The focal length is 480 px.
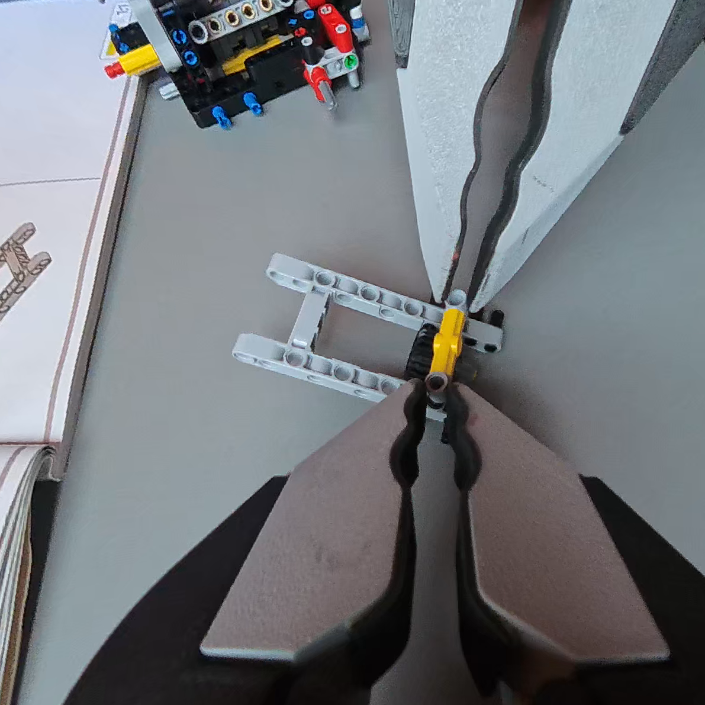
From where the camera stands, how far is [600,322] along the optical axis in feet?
0.577

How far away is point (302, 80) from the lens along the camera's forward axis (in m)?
0.267

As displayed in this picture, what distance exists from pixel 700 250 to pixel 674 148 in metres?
0.057

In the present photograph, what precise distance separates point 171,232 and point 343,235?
7.5 cm

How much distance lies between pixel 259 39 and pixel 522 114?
130mm

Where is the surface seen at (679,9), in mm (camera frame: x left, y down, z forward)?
(-80, -82, 119)

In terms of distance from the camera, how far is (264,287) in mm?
213

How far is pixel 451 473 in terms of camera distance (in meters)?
0.158

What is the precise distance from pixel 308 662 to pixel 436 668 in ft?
0.306

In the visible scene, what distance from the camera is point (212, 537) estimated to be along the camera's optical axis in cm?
8.3

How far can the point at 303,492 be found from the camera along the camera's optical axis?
0.091 metres

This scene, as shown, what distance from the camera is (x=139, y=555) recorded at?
166mm

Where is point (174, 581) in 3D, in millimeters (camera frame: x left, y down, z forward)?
(27, 36, 75)

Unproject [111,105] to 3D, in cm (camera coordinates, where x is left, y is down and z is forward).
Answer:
(10.9, -11.2, 27.6)

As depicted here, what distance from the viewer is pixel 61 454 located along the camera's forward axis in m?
0.188

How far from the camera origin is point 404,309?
0.176 meters
